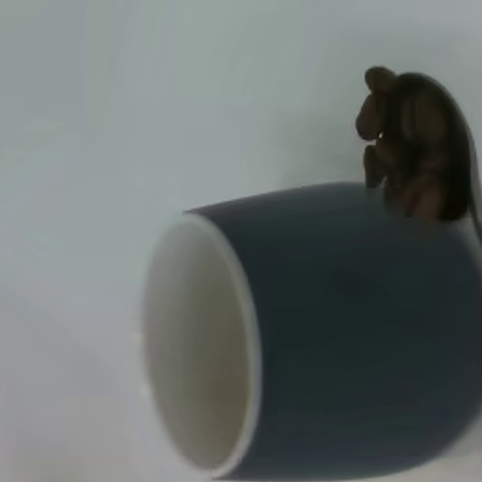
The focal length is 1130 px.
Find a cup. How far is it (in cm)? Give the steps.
Position in the image: (321, 328)
Endpoints: (313, 187), (323, 479)
Size in the image = sqrt((323 - 313)**2 + (479 - 187)**2) = 292 px
Real size ~ 8.7 cm
Distance = focal length * real size / size in the image = 1130 * 8.7 / 292 = 33.7 cm
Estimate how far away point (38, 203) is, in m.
0.72
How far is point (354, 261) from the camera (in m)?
0.33
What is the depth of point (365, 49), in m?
0.41
